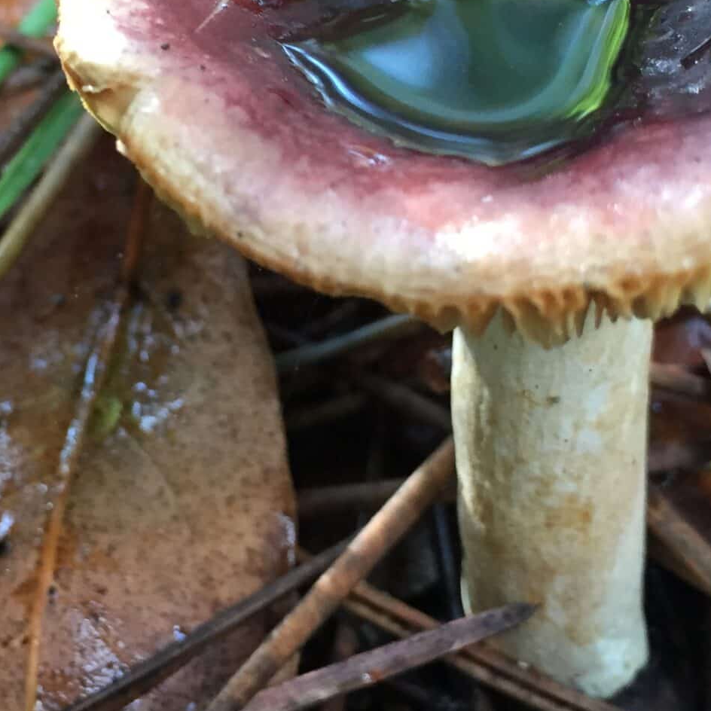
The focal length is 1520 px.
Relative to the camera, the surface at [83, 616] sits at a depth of 10.7 cm.
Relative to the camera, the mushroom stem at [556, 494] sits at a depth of 10.3 cm.
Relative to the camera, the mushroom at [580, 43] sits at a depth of 9.0 cm.
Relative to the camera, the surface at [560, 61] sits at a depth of 8.9 cm.
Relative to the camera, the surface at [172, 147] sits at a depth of 7.7 cm.
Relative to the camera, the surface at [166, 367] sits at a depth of 11.7 cm.
